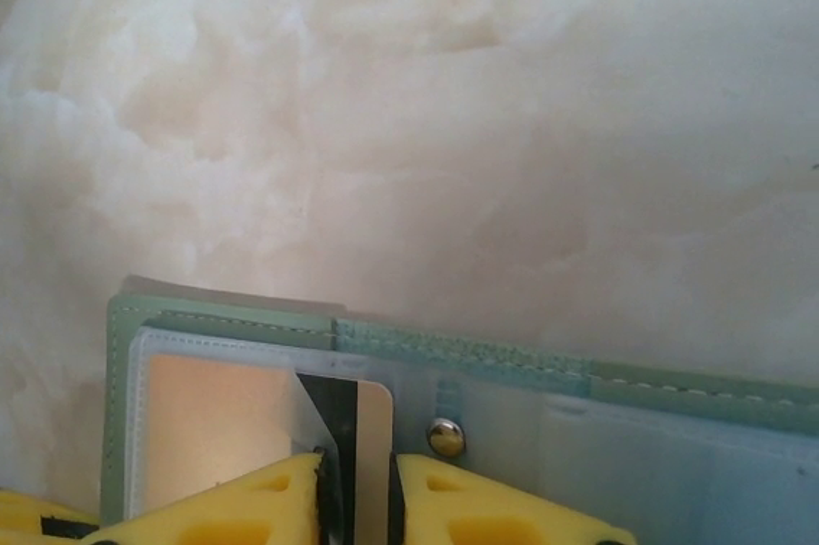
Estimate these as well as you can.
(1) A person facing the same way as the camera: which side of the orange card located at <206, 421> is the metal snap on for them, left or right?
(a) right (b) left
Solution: (a)
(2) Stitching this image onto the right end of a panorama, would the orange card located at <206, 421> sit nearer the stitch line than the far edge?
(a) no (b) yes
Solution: (b)
